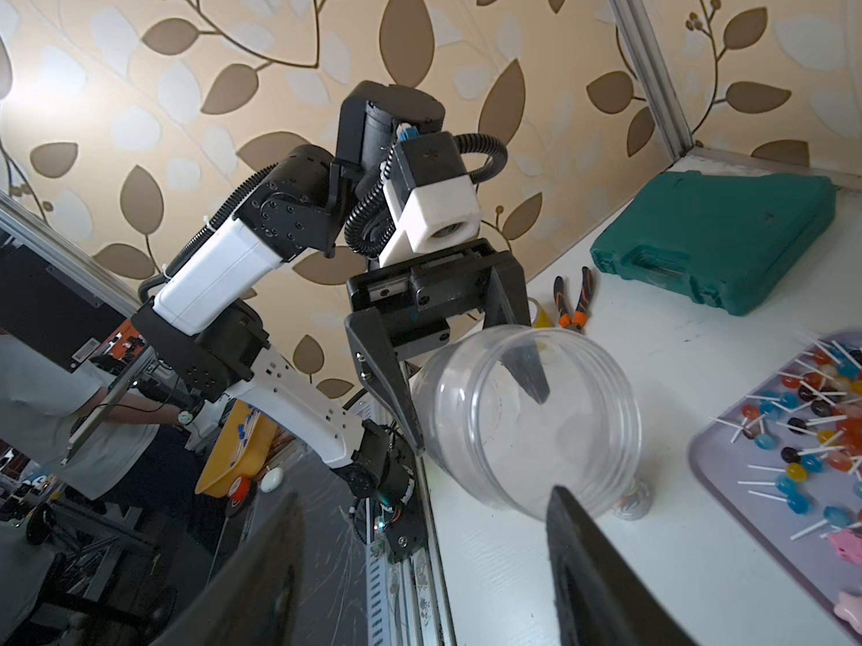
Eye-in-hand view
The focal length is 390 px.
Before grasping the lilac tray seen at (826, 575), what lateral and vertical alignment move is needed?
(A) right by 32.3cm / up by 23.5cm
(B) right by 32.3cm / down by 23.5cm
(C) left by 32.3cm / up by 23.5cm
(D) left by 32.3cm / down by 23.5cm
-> (B)
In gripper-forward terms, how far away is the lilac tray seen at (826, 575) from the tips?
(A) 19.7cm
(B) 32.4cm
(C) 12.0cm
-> (C)
